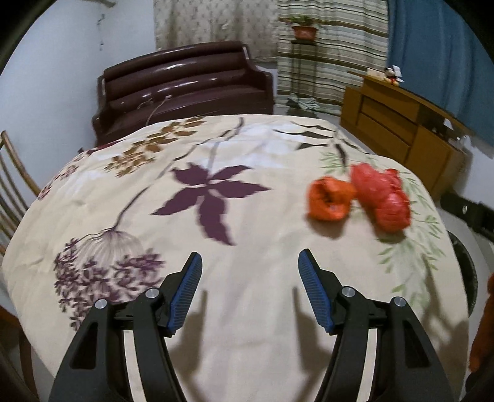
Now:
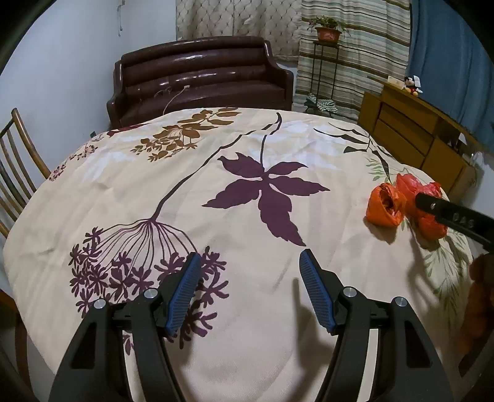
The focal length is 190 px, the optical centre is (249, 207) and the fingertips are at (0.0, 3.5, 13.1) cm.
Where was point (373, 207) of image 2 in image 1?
[311, 202]
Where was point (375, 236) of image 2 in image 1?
[316, 232]
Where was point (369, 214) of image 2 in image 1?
[310, 209]
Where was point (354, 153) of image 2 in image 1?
[308, 149]
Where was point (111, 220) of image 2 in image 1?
[84, 231]
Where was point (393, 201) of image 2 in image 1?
[331, 195]
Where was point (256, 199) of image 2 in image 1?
[197, 204]
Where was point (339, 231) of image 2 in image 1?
[274, 229]
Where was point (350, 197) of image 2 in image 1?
[293, 194]
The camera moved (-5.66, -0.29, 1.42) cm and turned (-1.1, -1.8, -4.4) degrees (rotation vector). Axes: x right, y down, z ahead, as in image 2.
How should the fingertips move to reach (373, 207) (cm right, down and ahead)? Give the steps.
Match in image 1: (311, 202)
Lens distortion: too large to triangulate
Depth by eye ≈ 15.5 cm
Right of the camera ≈ 11.9 cm
Down from the camera ≈ 0.0 cm
From the fingertips = (right, down, depth) - fingertips = (11.9, 0.0, 15.5) - (0.0, 3.5, 13.1) = (11.9, -3.5, 2.4) cm
Between the fingers? no
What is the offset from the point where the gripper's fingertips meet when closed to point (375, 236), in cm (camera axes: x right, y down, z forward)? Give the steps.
Match in image 1: (316, 232)
Lens distortion: too large to triangulate
Depth by eye ≈ 15.4 cm
Right of the camera ≈ 12.3 cm
Down from the camera ≈ 2.8 cm
From the fingertips = (right, down, depth) - fingertips = (12.3, 2.8, 15.4) - (0.0, 3.5, 13.1) = (12.3, -0.7, 2.3) cm
Between the fingers? no
